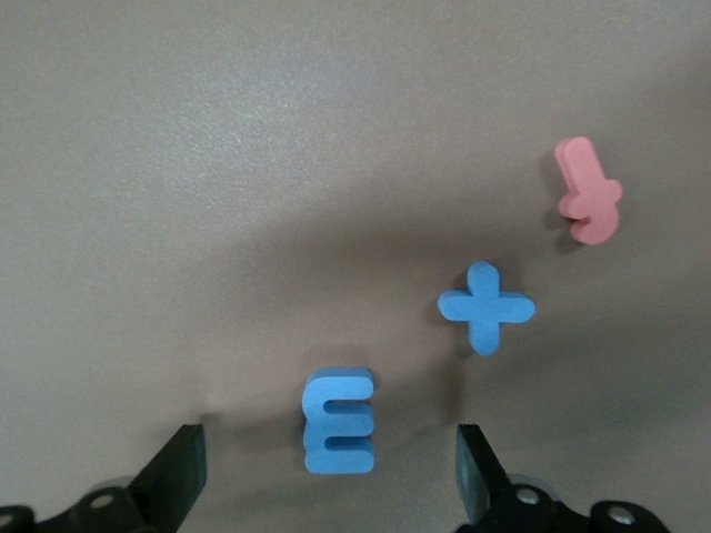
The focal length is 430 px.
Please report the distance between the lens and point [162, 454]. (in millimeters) about 127 mm
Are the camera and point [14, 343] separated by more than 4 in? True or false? true
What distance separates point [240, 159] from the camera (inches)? about 5.4 in
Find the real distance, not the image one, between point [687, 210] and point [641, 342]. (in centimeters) about 4.7 cm
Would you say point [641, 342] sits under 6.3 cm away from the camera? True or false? false
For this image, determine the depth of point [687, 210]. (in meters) about 0.141 m
